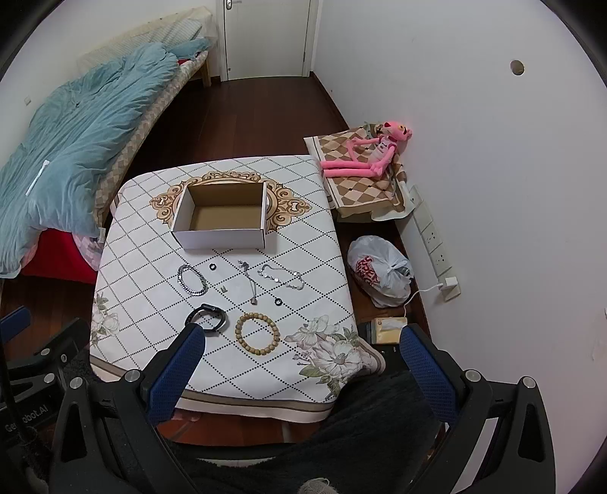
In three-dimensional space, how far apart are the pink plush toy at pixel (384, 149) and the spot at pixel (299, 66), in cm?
approximately 190.0 cm
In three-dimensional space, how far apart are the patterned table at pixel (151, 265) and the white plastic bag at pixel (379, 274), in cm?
approximately 67.7 cm
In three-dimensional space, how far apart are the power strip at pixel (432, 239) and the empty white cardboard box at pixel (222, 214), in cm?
approximately 68.8 cm
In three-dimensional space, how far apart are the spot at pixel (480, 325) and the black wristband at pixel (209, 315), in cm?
approximately 71.8 cm
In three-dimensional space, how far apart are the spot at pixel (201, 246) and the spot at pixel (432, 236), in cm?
approximately 73.4 cm
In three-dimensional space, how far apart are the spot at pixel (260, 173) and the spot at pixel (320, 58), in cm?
approximately 196.0 cm
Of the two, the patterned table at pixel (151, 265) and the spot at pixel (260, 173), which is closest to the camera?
the patterned table at pixel (151, 265)
